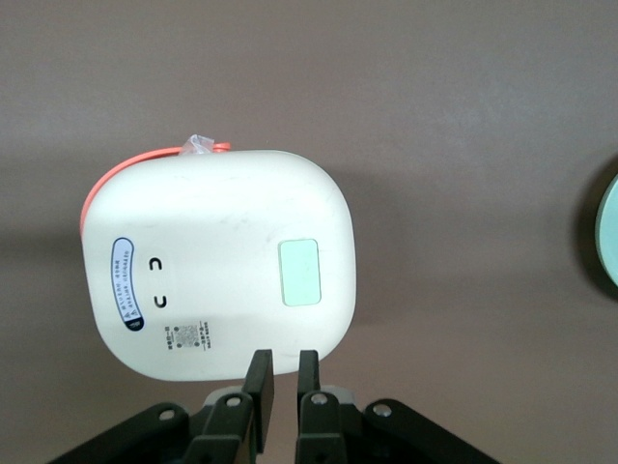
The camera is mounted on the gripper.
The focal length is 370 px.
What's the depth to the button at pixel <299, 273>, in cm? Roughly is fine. 24 centimetres.
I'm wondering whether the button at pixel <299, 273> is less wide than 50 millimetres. Yes.
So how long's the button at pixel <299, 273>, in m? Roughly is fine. 0.04 metres.
